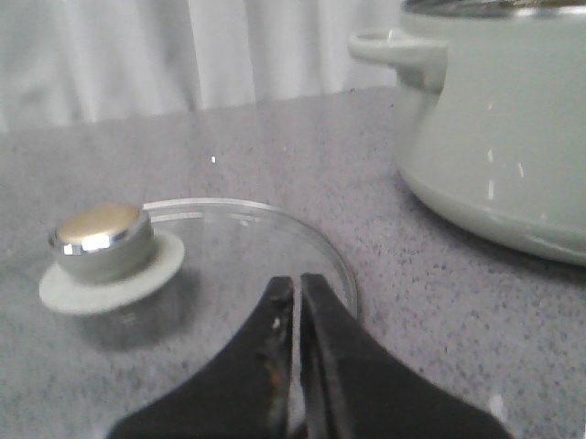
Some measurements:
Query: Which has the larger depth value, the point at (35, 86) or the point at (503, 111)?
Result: The point at (35, 86).
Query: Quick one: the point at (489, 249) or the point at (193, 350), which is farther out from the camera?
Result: The point at (489, 249).
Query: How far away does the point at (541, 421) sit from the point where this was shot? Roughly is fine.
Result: ~18 centimeters.
